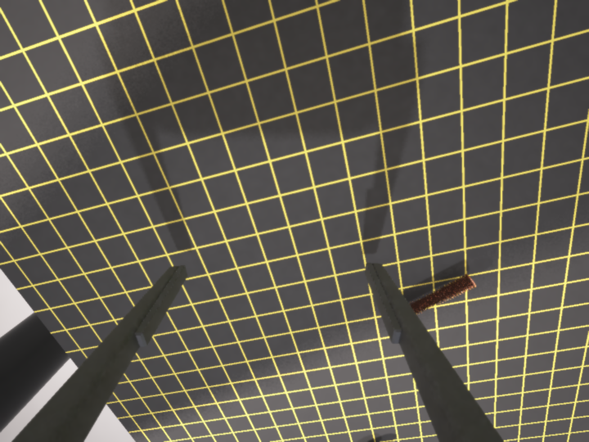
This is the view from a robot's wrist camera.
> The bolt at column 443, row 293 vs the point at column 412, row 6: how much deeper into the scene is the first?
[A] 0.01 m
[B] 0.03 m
[B] 0.03 m
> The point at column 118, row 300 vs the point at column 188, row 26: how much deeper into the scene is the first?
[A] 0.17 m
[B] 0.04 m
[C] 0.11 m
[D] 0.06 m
[B] 0.04 m
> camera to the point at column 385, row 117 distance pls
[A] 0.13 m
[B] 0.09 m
[B] 0.09 m
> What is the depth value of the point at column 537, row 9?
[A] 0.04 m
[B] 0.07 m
[B] 0.07 m
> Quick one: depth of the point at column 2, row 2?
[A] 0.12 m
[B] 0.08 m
[B] 0.08 m
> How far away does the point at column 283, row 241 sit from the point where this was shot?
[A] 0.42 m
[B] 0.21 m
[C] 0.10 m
[C] 0.10 m
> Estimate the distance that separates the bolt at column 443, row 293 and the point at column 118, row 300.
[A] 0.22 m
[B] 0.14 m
[B] 0.14 m
